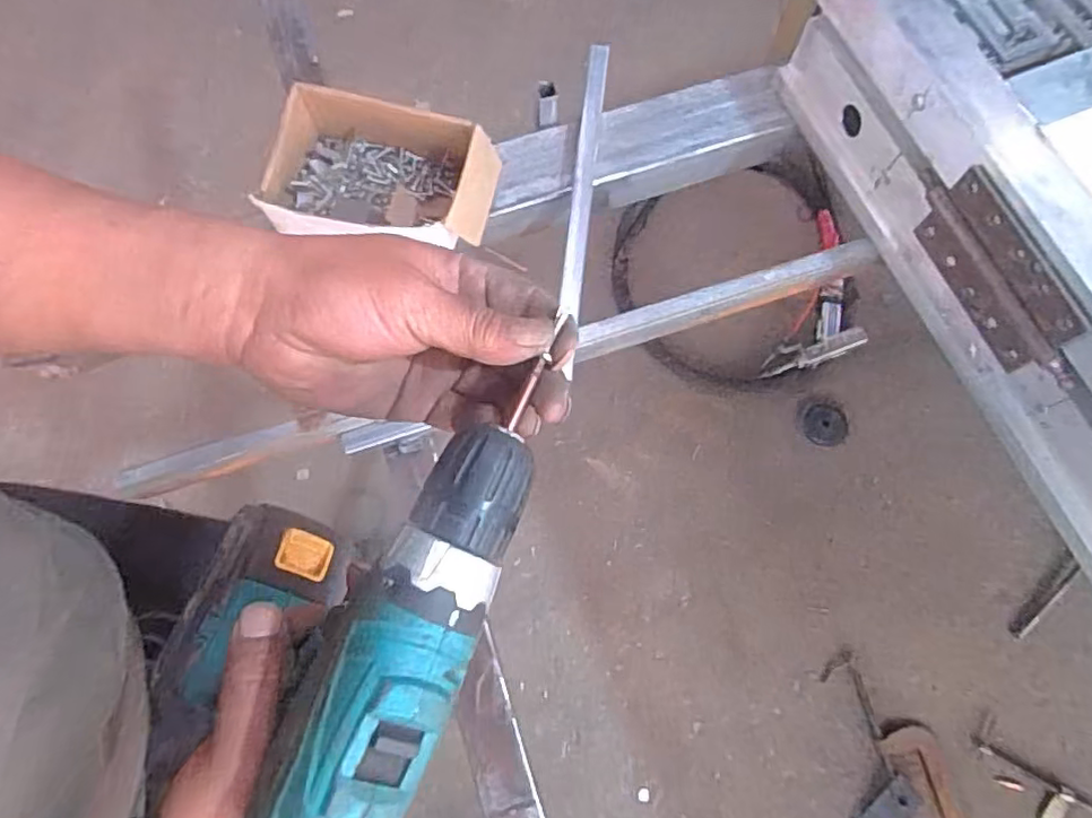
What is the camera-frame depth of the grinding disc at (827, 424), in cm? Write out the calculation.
Edge pixels: (800, 424), (848, 424)
Actual size across the line of sight ≈ 10.2 cm
Apparent size = 848 − 800 = 48 px
Focal length ≈ 680 px
Depth = focal length × actual size / apparent size = 680 × 10.2 / 48 = 144.5 cm
